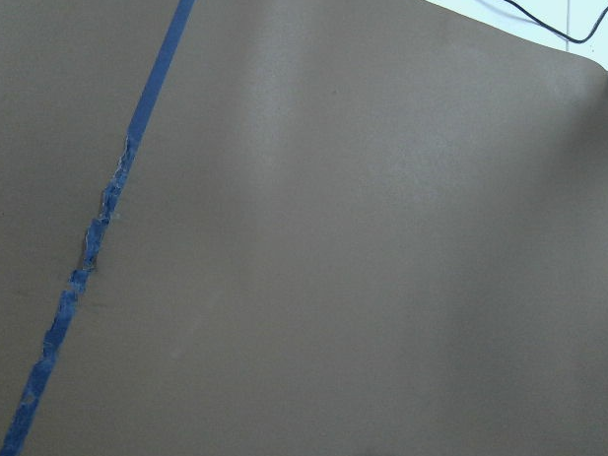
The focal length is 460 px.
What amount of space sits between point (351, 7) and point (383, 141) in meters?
0.117

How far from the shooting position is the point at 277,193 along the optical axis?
30.9 cm

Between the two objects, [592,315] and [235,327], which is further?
[592,315]

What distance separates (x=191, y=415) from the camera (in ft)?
0.851

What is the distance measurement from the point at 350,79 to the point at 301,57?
0.132 ft

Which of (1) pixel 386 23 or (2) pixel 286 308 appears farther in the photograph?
(1) pixel 386 23

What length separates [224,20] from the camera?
0.337m

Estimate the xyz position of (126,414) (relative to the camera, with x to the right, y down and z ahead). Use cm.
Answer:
(-9.8, 10.3, 25.2)

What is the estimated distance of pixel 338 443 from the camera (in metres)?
0.273

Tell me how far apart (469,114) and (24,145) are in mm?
317

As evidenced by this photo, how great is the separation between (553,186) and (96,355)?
0.349m

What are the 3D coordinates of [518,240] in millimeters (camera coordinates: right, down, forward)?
(161, 10, 343)

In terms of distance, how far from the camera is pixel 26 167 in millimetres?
276

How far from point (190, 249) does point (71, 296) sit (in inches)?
2.82

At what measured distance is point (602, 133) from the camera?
0.393 metres

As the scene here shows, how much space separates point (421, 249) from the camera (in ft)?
1.056

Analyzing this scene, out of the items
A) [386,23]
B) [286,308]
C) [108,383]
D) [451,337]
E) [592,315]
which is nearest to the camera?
[108,383]

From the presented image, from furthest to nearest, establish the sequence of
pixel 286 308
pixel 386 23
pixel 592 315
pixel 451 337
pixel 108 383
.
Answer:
pixel 386 23 > pixel 592 315 > pixel 451 337 > pixel 286 308 > pixel 108 383

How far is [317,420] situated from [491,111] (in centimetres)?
27.1

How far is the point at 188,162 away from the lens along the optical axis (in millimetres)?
300

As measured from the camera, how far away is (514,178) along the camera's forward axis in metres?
0.358

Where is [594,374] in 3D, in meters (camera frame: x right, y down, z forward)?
(0.207, 0.105, 0.325)

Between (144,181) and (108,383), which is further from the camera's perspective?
(144,181)
